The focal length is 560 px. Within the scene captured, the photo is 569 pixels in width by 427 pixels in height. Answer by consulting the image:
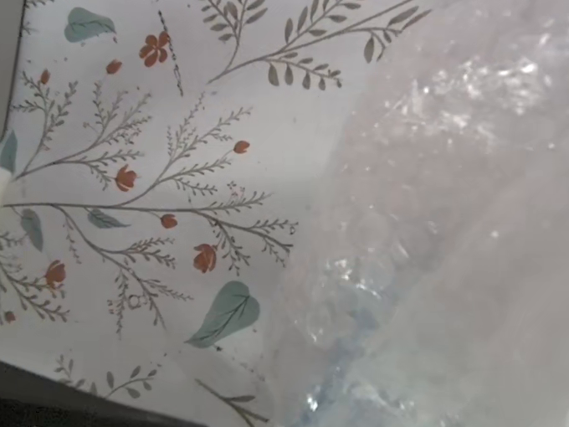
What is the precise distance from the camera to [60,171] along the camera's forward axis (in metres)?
0.274

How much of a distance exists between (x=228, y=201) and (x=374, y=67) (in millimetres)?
80

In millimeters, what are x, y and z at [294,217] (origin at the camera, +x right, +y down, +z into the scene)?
(4, 1, 230)

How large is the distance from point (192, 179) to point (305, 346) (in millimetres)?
87

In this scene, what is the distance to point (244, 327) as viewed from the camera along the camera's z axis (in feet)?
0.745

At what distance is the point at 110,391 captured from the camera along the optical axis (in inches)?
9.47

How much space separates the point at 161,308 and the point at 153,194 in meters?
0.048

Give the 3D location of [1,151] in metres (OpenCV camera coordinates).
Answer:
(-0.147, -0.030, 0.289)

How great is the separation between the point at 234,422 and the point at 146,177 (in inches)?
4.26

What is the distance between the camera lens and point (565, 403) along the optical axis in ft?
0.607

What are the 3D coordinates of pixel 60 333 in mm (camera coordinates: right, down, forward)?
(-102, 51, 255)

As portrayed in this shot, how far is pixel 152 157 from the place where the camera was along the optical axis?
25.9 centimetres

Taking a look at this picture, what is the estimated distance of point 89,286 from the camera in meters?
0.255

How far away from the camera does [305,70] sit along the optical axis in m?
0.242

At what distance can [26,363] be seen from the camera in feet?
0.844

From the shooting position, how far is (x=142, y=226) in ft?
0.829

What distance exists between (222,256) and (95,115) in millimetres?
98

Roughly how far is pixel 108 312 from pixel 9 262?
64mm
